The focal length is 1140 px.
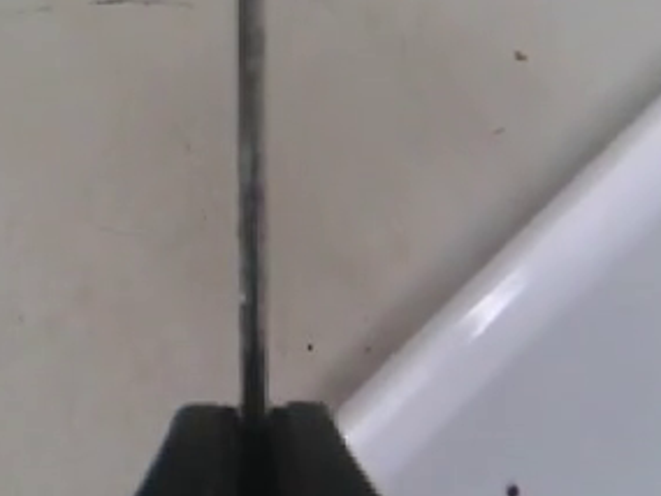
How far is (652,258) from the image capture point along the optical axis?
0.869 ft

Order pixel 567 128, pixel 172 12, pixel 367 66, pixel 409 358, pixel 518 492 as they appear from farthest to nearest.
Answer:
pixel 172 12, pixel 367 66, pixel 567 128, pixel 409 358, pixel 518 492

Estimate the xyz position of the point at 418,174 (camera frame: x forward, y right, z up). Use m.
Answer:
(0.316, 0.024, 0.020)

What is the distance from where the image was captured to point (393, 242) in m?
0.31

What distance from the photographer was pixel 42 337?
0.37 m

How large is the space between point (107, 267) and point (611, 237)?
16.8 centimetres

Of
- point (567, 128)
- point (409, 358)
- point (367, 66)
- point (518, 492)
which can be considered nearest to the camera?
point (518, 492)

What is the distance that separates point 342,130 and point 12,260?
5.30 inches

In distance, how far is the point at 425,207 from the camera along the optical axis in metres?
0.31

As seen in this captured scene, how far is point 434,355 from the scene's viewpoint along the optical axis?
273 mm

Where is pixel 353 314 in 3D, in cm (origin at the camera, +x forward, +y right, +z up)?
(30.4, 0.6, -1.7)

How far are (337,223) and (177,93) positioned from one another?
0.329ft

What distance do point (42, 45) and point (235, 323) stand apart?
0.19 m

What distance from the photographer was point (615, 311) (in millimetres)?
263

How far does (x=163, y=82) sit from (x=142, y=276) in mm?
82

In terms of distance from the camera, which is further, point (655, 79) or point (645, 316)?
point (655, 79)

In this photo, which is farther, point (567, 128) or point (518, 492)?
point (567, 128)

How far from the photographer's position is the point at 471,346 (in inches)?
10.74

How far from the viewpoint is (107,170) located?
0.39 meters

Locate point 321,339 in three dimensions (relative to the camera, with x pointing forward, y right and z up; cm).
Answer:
(30.7, -0.3, -2.4)

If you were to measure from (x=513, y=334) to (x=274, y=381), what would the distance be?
0.07m

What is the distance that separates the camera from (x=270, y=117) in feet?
1.18

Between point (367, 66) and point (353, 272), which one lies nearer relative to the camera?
point (353, 272)
